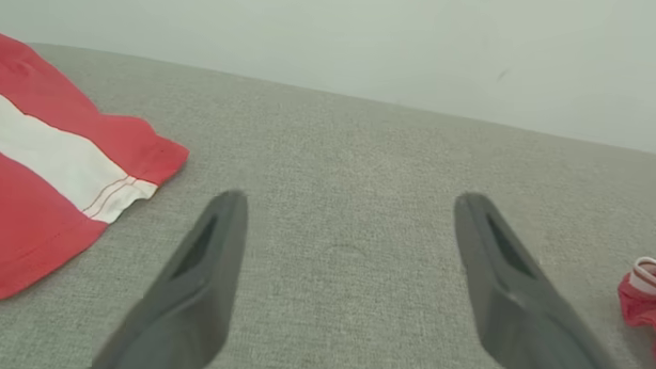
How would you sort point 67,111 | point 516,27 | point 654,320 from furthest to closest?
point 516,27 → point 67,111 → point 654,320

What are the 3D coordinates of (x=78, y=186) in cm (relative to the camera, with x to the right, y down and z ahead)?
(-12.9, 0.1, 26.8)

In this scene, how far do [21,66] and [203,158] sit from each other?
0.482 feet

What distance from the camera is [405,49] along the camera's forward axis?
0.651 metres

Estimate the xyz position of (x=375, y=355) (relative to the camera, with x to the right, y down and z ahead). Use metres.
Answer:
(0.022, 0.076, 0.227)

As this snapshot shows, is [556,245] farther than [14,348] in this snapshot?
Yes

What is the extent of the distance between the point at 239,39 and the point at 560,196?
435mm

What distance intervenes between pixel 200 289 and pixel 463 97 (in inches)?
25.60

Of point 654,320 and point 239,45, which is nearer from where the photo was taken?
point 654,320

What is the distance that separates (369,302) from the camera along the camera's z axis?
25.0 centimetres

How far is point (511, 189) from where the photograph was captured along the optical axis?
0.365m

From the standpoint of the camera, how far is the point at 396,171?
356mm

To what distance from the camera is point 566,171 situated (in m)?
0.410

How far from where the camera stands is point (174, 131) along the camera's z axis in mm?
353

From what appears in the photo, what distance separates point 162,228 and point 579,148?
37.0 cm

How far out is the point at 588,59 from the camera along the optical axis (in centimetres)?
65.4

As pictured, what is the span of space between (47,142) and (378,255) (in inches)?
7.50

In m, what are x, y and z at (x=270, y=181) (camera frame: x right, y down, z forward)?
(-0.034, -0.002, 0.318)

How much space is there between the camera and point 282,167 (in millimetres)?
333

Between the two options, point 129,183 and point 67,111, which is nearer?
point 129,183

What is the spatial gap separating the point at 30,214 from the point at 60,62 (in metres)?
0.246

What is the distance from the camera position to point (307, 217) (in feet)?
0.965

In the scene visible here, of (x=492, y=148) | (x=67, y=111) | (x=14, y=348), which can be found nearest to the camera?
(x=14, y=348)
